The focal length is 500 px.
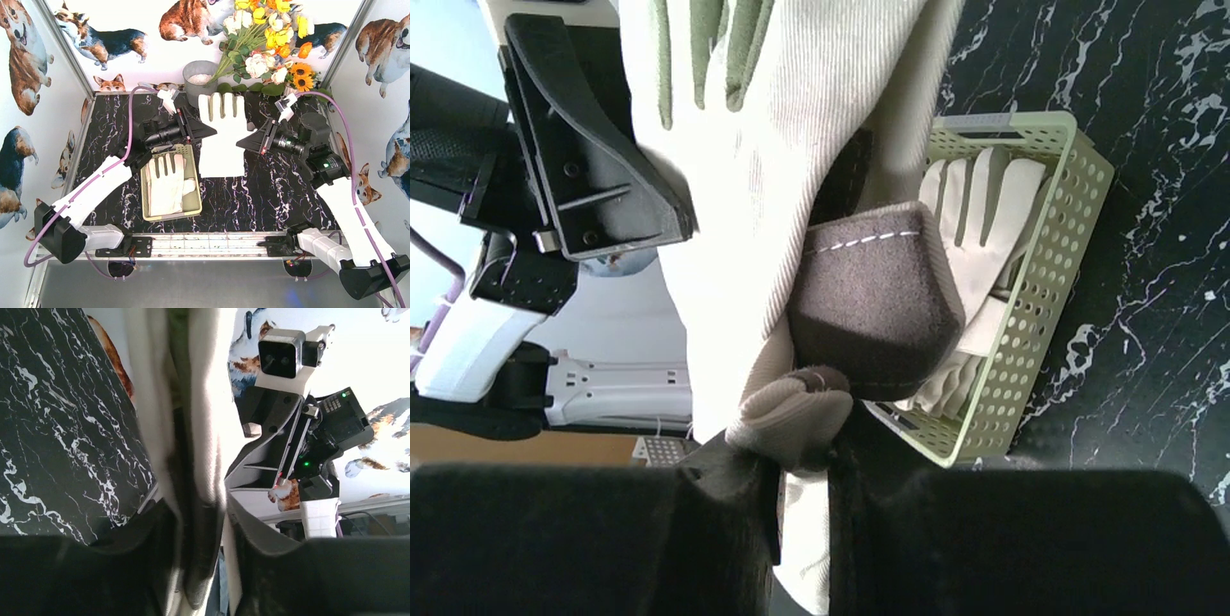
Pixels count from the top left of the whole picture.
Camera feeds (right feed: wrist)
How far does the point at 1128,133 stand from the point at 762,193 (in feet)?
1.400

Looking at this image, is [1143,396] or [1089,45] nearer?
[1143,396]

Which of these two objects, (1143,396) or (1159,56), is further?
(1159,56)

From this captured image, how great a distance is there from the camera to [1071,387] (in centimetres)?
41.6

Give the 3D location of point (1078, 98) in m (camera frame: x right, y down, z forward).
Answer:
(0.240, -0.199, 0.461)

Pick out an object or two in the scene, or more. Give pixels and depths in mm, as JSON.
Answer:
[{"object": "basket", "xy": [1051, 257], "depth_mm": 397}, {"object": "glove", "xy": [782, 154], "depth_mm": 108}]

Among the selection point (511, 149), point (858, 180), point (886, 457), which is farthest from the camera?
point (511, 149)

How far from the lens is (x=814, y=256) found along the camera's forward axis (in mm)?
106

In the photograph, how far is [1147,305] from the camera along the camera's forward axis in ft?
1.249

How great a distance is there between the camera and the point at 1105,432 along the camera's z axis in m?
0.388

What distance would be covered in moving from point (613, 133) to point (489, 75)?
62.6cm

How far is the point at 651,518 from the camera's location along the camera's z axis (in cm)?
3.1

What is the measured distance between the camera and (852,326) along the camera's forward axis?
4.12 inches

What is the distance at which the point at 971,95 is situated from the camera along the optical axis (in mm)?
576

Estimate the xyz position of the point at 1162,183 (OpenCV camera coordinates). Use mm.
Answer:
(267, -102, 388)

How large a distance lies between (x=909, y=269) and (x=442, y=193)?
0.296m

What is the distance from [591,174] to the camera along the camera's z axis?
0.714 feet

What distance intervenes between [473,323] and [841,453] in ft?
1.299
